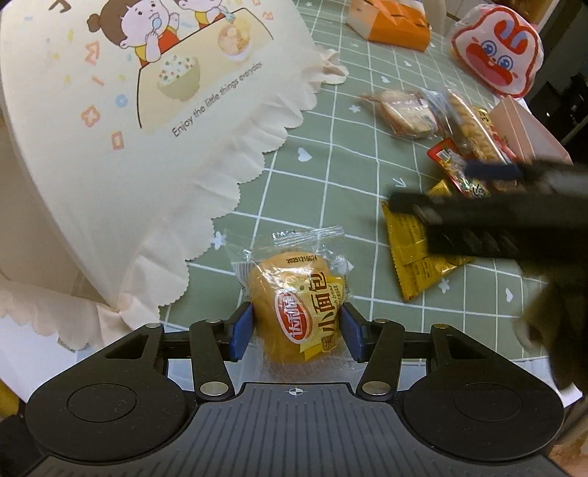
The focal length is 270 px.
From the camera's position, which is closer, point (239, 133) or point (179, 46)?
point (179, 46)

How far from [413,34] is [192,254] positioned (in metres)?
0.538

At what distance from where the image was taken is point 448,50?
0.438 metres

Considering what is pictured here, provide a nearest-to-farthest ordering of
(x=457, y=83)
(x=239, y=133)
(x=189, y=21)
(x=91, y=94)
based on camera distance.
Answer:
(x=91, y=94)
(x=189, y=21)
(x=239, y=133)
(x=457, y=83)

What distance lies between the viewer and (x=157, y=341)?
0.078 m

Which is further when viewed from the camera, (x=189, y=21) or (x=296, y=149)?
(x=296, y=149)

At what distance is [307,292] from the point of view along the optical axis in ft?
0.450

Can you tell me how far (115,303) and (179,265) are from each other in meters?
0.058

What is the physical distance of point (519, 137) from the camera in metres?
0.259

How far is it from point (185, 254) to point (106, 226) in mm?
64

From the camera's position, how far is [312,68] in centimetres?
28.9

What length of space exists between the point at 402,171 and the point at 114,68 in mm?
270

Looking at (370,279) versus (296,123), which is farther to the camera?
(296,123)

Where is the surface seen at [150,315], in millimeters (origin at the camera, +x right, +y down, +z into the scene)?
(-98, 49, 163)

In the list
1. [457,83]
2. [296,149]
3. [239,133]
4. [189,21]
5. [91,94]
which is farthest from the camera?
[457,83]

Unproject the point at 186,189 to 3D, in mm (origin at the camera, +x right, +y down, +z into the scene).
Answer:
(-83, -40, 196)

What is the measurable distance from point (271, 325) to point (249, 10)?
266mm

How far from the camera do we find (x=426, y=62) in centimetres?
39.8

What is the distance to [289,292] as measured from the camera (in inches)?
5.33

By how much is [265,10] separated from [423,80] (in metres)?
0.295

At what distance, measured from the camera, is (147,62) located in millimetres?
136

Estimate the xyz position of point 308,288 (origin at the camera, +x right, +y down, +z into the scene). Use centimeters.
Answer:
(0.7, 2.3, 13.9)

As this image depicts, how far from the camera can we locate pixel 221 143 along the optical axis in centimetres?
21.2
